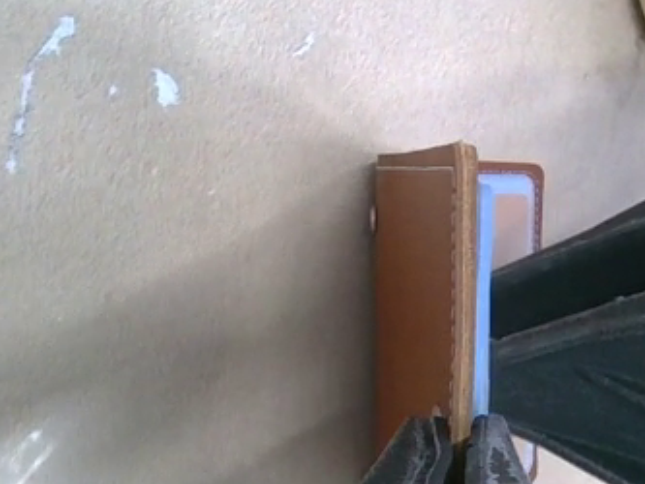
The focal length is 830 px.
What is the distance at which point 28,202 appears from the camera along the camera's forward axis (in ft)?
0.539

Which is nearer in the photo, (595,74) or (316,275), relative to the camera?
(316,275)

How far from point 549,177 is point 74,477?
164 millimetres

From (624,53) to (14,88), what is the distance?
0.206 meters

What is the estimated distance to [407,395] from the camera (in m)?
0.201

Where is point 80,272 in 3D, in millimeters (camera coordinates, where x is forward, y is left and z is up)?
(171, 44, -6)

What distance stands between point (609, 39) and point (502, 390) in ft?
0.487

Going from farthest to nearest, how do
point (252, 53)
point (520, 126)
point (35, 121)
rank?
1. point (520, 126)
2. point (252, 53)
3. point (35, 121)

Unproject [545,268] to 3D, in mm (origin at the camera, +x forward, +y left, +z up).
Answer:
(208, -57, -7)

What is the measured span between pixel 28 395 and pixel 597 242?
0.428 feet

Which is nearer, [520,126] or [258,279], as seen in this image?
[258,279]

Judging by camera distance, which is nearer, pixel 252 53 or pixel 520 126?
pixel 252 53

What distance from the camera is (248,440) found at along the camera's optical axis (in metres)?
0.197

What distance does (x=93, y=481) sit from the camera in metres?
0.175

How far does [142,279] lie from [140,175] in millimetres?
21

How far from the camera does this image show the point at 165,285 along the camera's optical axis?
7.14 inches

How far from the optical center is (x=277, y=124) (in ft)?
0.644

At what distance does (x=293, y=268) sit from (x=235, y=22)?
5.6cm

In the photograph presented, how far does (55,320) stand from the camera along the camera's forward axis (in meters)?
0.168

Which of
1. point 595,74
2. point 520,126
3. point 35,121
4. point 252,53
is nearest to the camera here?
point 35,121

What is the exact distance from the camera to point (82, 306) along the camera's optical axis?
17.1cm

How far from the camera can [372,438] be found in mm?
222

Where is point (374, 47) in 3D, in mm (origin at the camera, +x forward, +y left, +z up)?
(212, -14, 48)
